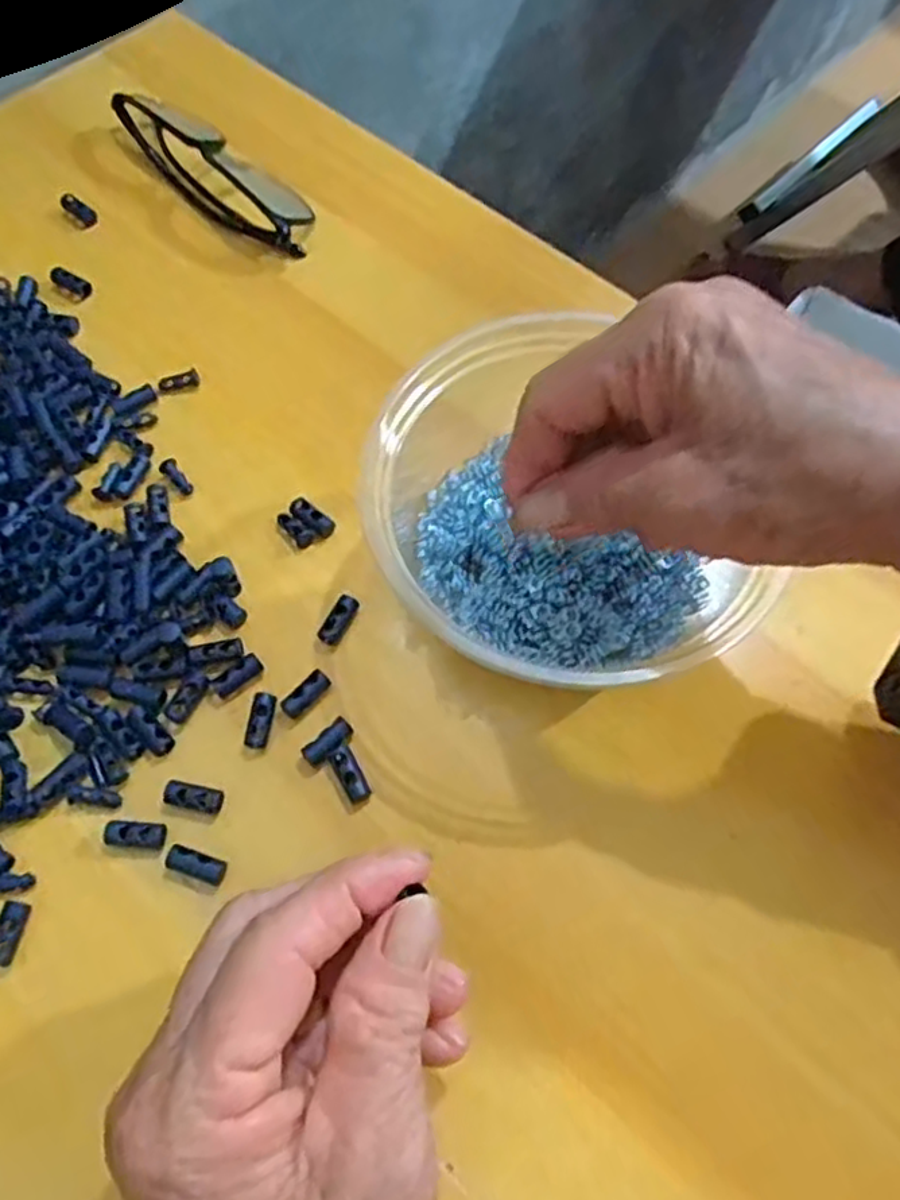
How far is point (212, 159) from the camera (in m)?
0.384
